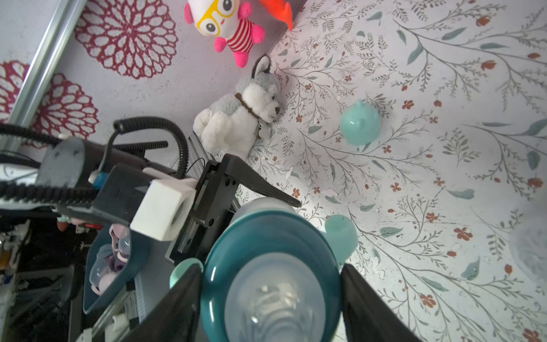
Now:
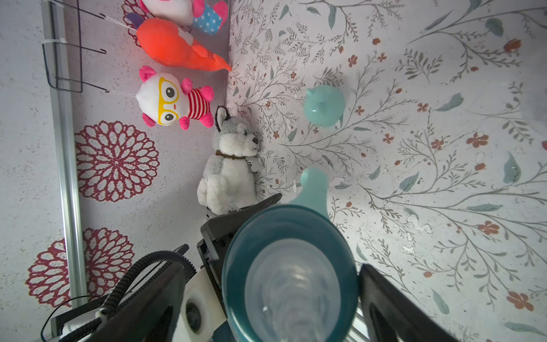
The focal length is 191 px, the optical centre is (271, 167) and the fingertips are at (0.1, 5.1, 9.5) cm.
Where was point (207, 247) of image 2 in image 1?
[215, 170]
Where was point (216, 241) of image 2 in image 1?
[226, 176]
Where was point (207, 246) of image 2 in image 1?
[217, 170]
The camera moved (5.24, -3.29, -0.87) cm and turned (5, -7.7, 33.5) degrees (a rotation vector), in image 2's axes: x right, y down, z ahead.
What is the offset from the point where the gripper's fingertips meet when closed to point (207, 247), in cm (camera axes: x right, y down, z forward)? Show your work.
Match in image 1: (215, 170)
Lens distortion: small
With the camera's turn undone = (215, 170) rotated by (-5, 7.7, -33.5) degrees = (255, 208)
Shift in x = 255 - 207 = 48 px
Pixels from centre = 255 - 271 = -16 px
Depth = (focal length * move right - pixels from centre * move ahead) / shift = (191 * 5.24 - (-16) * (-0.87)) / 48 = (1000.84 - 13.92) / 48 = 986.92 / 48 = 20.6 cm
Right of the camera ~ -6.9 cm
Down from the camera ~ 8.0 cm
From the fingertips = (right, down, depth) - fingertips = (-6.9, 8.0, 20.6) - (0.1, 5.1, 9.5) = (-7.0, 2.9, 11.1) cm
Would closing now pinch that exact spot? no
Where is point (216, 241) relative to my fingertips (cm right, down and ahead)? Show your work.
Match in image 1: (226, 176)
Lens distortion: small
With the camera's turn undone = (226, 176) rotated by (-5, 7.7, -33.5) degrees = (268, 208)
Shift in x = 268 - 216 = 52 px
Pixels from centre = 268 - 271 = -3 px
Depth = (focal length * move right - pixels from centre * move ahead) / shift = (191 * 5.24 - (-3) * (-0.87)) / 52 = (1000.84 - 2.61) / 52 = 998.23 / 52 = 19.2 cm
Right of the camera ~ -5.5 cm
Down from the camera ~ 6.9 cm
From the fingertips = (right, down, depth) - fingertips = (-5.5, 6.9, 19.2) - (0.1, 5.1, 9.5) = (-5.6, 1.8, 9.7) cm
Would closing now pinch that exact spot? no
